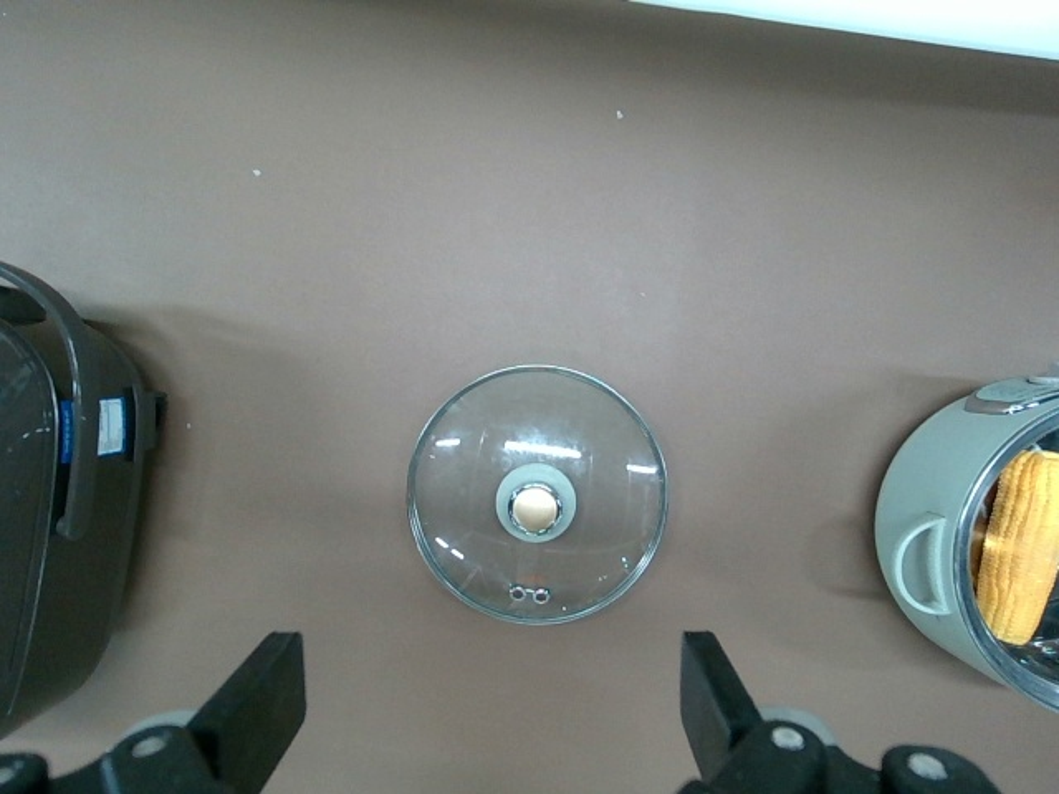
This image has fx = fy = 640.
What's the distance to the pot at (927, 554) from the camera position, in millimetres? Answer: The range from the camera to the pot at (927, 554) is 491 millimetres.
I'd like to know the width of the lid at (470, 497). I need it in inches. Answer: Edge to edge, the lid at (470, 497) spans 9.4 inches.
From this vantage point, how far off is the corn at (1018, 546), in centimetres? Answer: The corn at (1018, 546) appears at a camera distance of 50.8 centimetres.
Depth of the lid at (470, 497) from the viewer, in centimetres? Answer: The camera is separated from the lid at (470, 497) by 59.5 centimetres.
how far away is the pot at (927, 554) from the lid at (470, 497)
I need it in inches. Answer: From the lid at (470, 497) to the pot at (927, 554) it is 14.9 inches.
